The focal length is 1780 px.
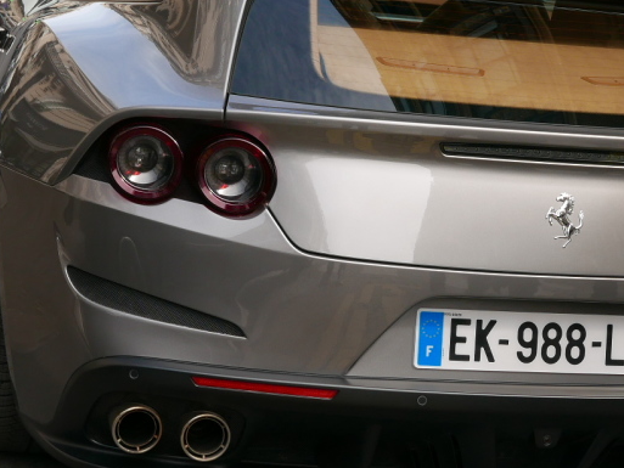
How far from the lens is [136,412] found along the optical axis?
145 inches

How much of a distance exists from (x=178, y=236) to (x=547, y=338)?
2.54ft

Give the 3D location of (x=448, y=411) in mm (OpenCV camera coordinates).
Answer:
(272, 354, 3567)

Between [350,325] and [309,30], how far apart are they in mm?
654

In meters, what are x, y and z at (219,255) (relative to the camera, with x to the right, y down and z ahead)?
(-0.18, 0.04, 3.52)

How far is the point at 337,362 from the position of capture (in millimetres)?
3544

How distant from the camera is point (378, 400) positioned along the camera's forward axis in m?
3.55

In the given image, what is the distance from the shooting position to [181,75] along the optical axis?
12.1 ft

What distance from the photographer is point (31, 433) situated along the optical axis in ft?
13.0

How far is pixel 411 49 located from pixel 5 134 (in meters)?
1.08

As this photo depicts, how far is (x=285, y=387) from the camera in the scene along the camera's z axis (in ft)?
11.7

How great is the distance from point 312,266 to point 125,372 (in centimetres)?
44

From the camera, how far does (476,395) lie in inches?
140

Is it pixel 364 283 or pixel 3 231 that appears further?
pixel 3 231

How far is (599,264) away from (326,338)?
1.86 feet

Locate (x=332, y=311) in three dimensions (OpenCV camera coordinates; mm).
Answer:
(41, 153, 3520)

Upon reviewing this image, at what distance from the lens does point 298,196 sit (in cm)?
352

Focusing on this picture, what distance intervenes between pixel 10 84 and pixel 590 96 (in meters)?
1.53

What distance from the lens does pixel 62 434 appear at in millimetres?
3818

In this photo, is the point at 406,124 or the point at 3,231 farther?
the point at 3,231
